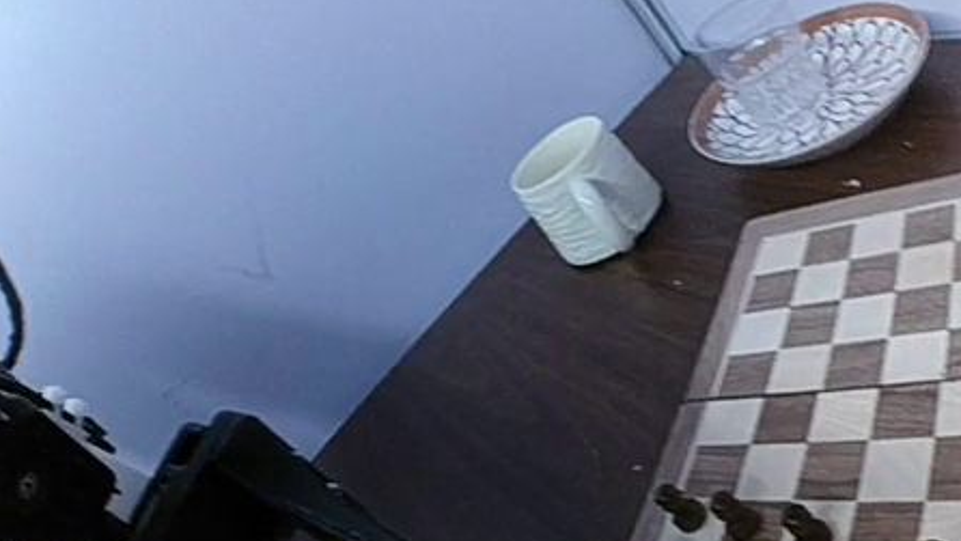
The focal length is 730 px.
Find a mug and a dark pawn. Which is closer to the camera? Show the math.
Mug: at (580, 182), depth: about 53.9 cm
Dark pawn: at (811, 535), depth: about 27.4 cm
Compare the depths: 27.4 < 53.9
Answer: dark pawn
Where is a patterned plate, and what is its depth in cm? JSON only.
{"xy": [867, 50], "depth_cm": 52.8}
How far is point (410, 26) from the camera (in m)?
0.707
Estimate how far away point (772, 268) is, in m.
0.415
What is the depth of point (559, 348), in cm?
55.2
